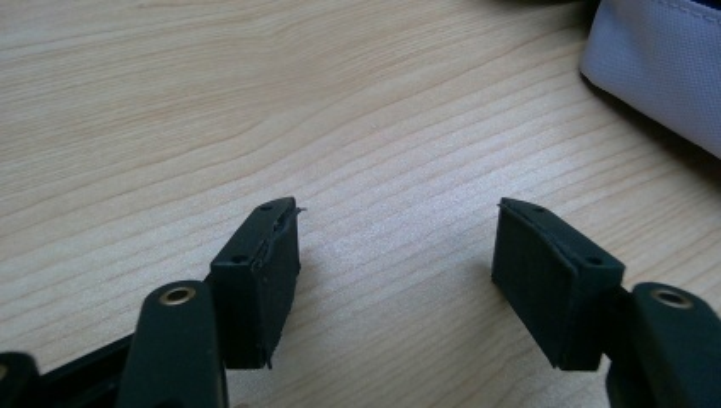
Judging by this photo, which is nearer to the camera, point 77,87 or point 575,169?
point 575,169

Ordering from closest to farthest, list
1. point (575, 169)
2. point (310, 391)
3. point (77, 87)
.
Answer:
point (310, 391), point (575, 169), point (77, 87)

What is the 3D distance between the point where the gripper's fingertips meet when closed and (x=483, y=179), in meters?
0.04

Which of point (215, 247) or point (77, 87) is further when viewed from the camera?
point (77, 87)

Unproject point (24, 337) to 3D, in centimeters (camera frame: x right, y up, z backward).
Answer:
(-9.0, -3.6, -9.9)

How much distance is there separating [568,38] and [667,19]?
2.00 inches

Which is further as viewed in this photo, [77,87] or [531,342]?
[77,87]

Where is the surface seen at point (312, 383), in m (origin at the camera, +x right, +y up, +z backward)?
(-0.012, -0.045, -0.093)

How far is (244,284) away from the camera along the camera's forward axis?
0.07 m

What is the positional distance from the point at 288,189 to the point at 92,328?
0.07 metres

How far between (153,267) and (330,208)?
5.5 centimetres

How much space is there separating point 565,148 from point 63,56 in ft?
0.68

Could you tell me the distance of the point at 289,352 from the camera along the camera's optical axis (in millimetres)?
97

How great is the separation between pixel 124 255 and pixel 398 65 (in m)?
0.12

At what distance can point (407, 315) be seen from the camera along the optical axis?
4.01 inches

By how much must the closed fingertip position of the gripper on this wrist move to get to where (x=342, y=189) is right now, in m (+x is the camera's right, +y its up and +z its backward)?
(-0.016, 0.012, -0.009)

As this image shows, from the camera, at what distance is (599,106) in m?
0.14

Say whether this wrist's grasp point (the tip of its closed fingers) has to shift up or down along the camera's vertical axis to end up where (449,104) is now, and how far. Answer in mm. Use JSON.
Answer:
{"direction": "up", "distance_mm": 46}

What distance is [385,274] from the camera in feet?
0.35

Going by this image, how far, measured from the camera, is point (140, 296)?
0.342 feet

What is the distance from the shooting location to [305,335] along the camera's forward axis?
0.10 metres

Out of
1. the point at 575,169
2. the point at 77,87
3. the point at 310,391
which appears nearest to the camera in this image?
the point at 310,391

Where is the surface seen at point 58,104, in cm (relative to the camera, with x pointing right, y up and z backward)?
(-11.7, 3.9, -14.2)

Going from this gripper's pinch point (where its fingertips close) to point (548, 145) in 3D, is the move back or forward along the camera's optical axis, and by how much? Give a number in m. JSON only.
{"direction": "forward", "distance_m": 0.018}

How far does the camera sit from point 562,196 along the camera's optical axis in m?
0.12

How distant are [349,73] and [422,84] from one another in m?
0.03

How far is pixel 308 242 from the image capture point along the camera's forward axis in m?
0.11
